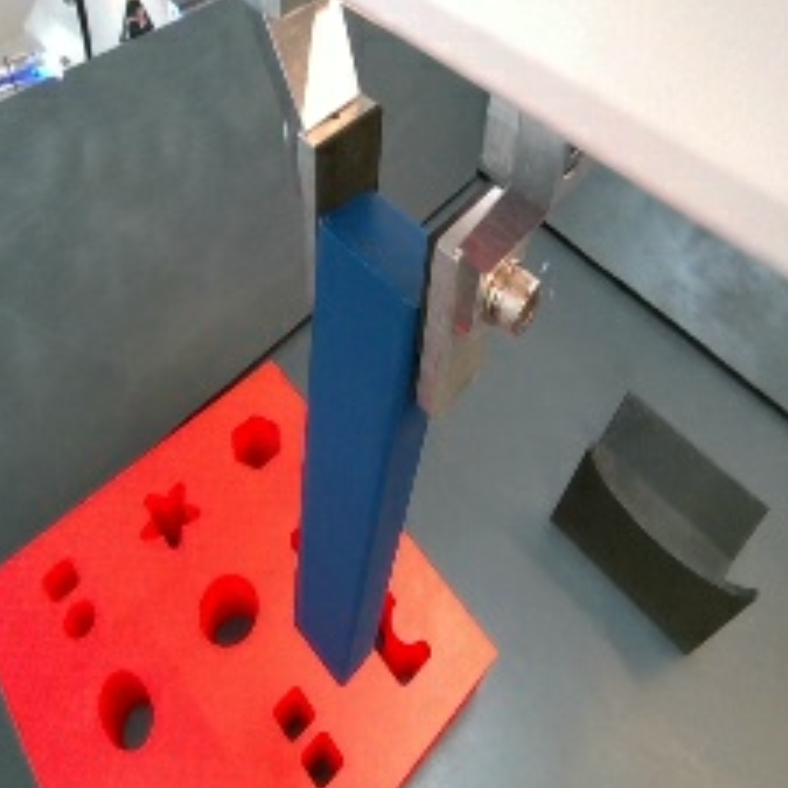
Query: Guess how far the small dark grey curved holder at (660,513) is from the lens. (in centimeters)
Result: Approximately 44.3 centimeters
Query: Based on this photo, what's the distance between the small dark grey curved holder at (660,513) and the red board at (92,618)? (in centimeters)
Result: Approximately 42.7 centimeters
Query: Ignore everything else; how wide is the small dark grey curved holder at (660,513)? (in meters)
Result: Approximately 0.151 meters
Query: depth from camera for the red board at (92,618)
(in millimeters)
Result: Approximately 344 millimeters
